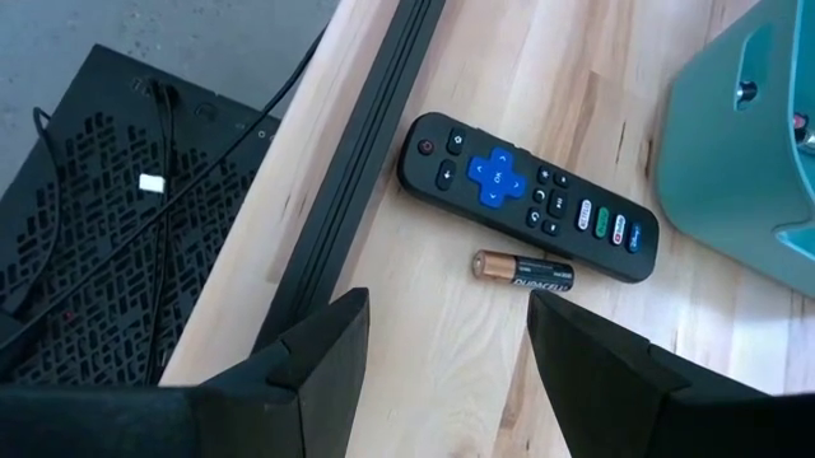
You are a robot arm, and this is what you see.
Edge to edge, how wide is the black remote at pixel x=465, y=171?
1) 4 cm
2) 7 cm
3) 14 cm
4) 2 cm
1
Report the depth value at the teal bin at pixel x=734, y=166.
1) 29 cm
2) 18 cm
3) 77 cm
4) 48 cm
2
